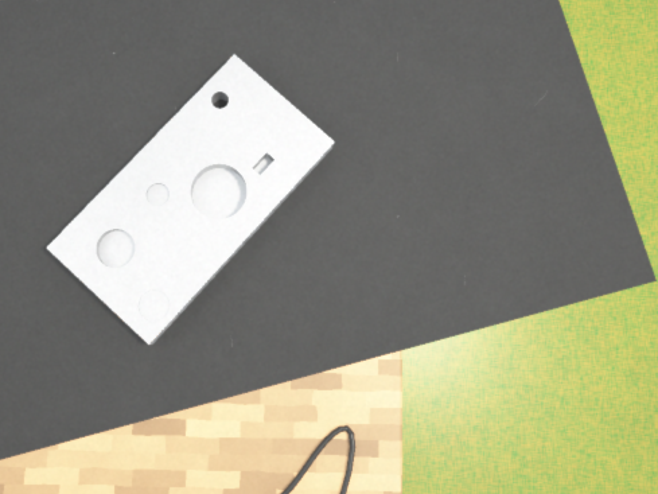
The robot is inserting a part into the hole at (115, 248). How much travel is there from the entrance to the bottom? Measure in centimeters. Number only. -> 1.1
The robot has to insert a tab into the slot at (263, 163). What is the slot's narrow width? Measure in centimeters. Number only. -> 0.9
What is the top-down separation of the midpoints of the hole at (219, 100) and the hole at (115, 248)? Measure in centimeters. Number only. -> 14.3
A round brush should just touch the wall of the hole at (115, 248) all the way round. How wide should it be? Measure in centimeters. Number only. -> 3.0
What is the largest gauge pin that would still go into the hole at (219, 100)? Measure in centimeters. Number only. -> 1.4
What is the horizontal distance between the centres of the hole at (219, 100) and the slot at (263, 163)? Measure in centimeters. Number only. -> 6.3
